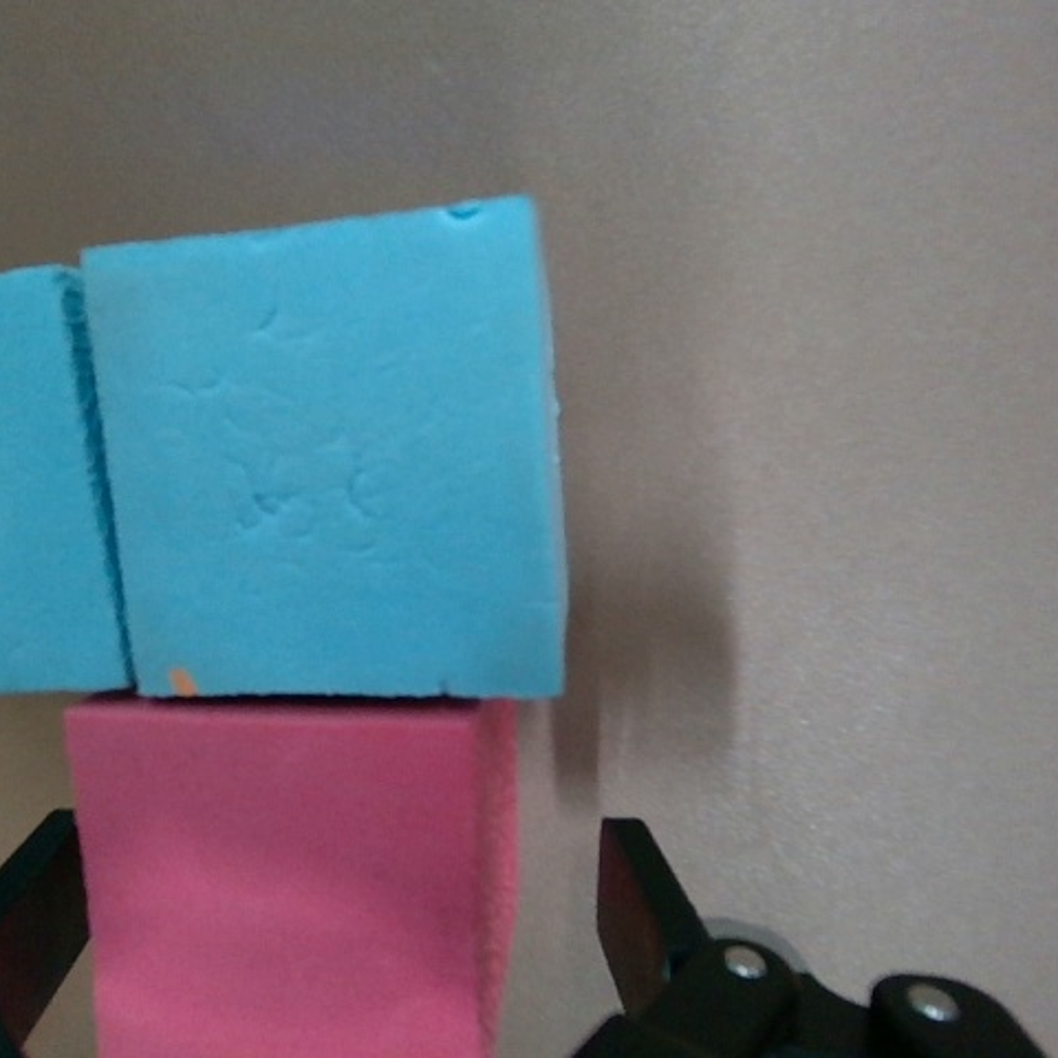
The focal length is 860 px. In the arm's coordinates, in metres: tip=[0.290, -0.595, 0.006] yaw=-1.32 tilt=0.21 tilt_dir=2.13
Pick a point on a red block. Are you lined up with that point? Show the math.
Red block: at (287, 871)
Spot straight below the gripper: (350, 861)
Error right in the picture ≈ 0.005 m, ignoring height (the point only appears left of the landing spot because of the viewpoint)
Error up in the picture ≈ 0.026 m
Picture right, in the arm's axes = (cos(yaw), sin(yaw)) = (cos(-1.32), sin(-1.32)) = (0.248, -0.969)
Picture up, in the arm's axes = (-sin(yaw), cos(yaw)) = (0.969, 0.248)
Move = error right * picture right + error up * picture up = 0.005 * (0.248, -0.969) + 0.026 * (0.969, 0.248) = (0.026, 0.002) m
Target = tip + move = (0.290, -0.595) + (0.026, 0.002) = (0.316, -0.593) m
Length of the move = sqrt(0.026^2 + 0.002^2) = 0.026 m
Lined up (within 0.02 m)? 0.026 >= 0.02, so no
